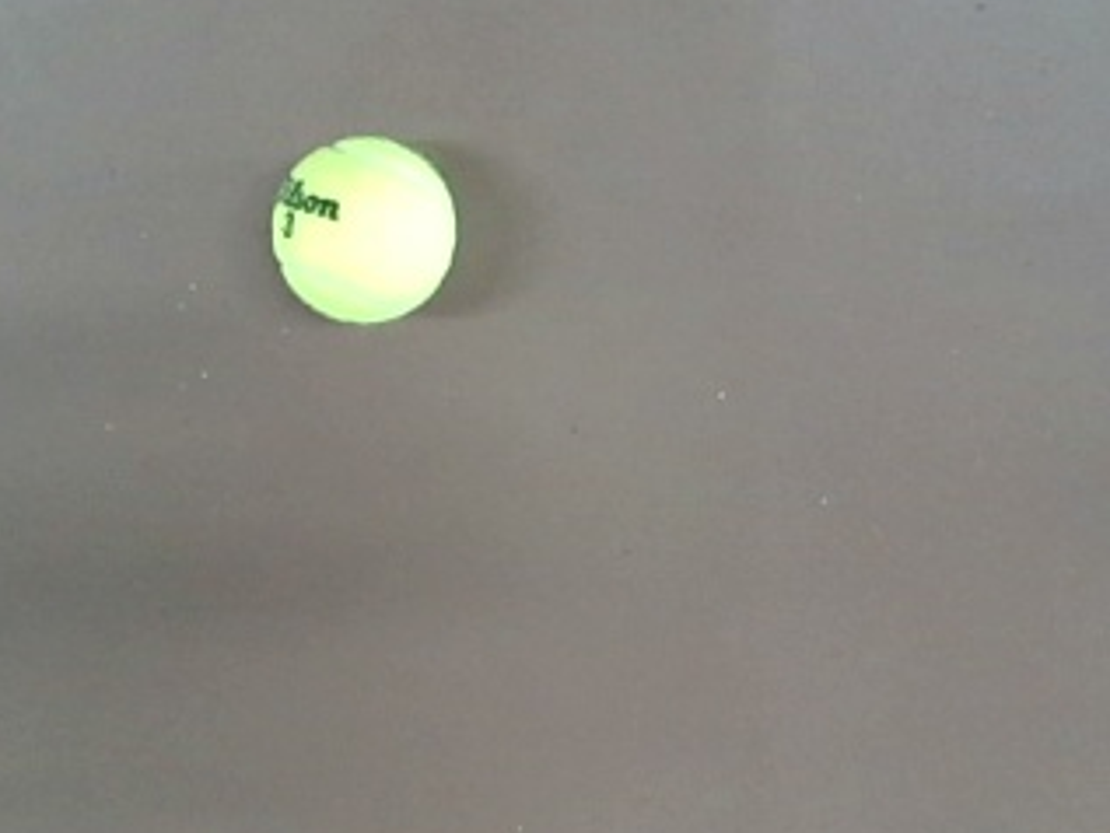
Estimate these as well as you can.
For a two-finger grasp, how wide is the ball? I need it in centimeters. No need to be exact.
Answer: 7 cm
